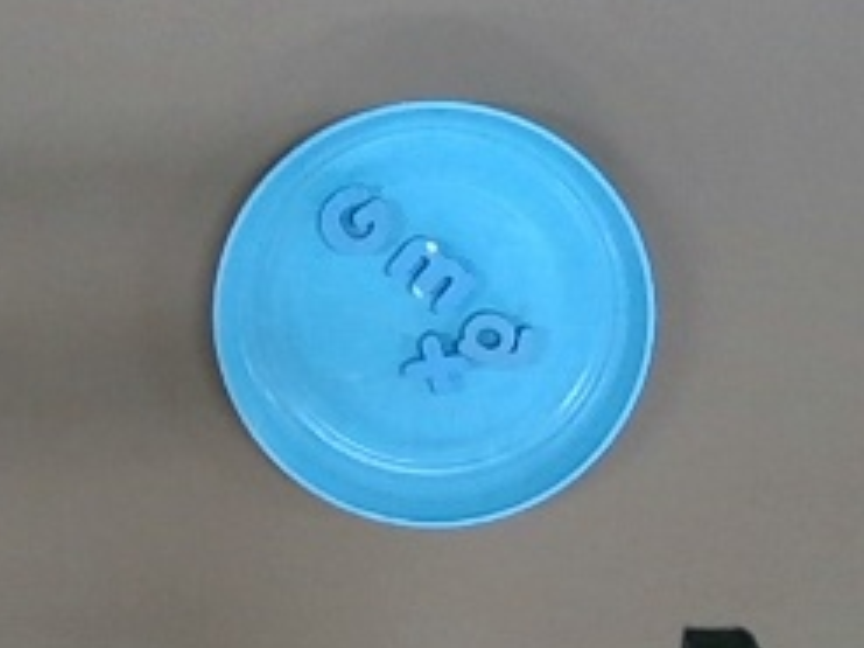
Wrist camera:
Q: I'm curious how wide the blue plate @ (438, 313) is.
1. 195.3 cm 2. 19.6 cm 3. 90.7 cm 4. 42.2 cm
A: 2. 19.6 cm
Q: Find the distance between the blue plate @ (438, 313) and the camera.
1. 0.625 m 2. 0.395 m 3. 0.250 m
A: 1. 0.625 m
